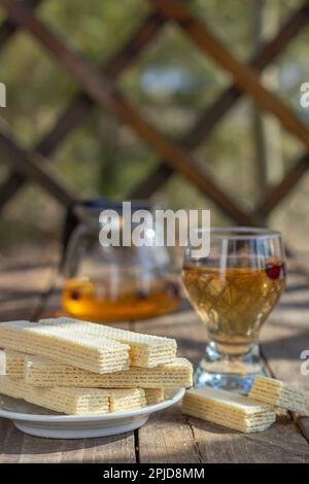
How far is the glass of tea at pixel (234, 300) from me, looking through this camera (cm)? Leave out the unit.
89.4
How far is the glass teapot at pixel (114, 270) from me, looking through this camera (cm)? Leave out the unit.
114.8
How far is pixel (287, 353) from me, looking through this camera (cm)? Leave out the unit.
101.7
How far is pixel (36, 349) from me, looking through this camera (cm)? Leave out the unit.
79.5
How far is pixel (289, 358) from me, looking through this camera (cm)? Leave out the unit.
99.7
